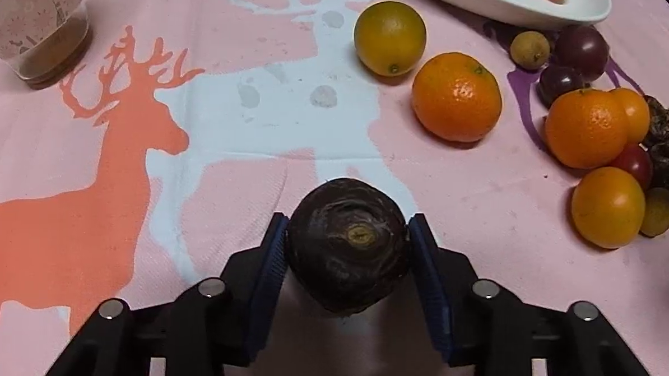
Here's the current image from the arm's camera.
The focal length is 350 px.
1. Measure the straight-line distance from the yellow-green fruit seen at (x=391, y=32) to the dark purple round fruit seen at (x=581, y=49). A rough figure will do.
Roughly 127 mm in a straight line.
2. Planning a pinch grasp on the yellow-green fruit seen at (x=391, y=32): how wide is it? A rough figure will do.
36 mm or so.
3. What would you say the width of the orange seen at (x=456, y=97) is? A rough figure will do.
I'd say 42 mm.
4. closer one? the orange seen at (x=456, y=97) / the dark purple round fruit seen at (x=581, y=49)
Going with the orange.
